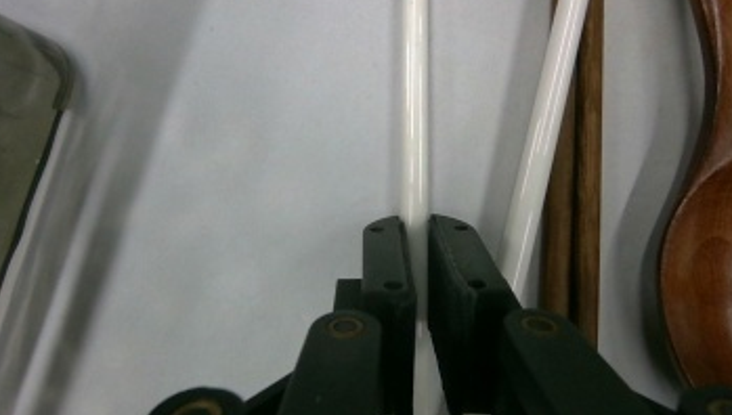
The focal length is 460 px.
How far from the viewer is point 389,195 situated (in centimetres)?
11.0

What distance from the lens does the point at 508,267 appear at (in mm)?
101

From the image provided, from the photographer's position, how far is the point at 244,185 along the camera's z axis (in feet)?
0.37

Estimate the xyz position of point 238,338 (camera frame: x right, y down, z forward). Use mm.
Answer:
(-32, 33, 113)

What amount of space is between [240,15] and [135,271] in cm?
6.8

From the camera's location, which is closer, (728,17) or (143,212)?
(728,17)

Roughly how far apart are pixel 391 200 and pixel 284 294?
35 mm

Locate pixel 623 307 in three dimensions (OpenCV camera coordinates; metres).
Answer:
(0.062, 0.024, 0.107)

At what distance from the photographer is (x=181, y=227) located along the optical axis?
11.3 centimetres

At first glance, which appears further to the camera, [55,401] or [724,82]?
[55,401]

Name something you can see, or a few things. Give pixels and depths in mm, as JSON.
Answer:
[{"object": "white chopstick", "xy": [412, 97], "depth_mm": 108}]

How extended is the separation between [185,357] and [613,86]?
0.12m

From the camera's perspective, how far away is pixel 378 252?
0.277 ft

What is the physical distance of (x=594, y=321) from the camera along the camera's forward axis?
0.10 metres

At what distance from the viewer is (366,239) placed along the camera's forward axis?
0.09 m

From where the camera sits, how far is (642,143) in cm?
10.6

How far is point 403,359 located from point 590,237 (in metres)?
0.06
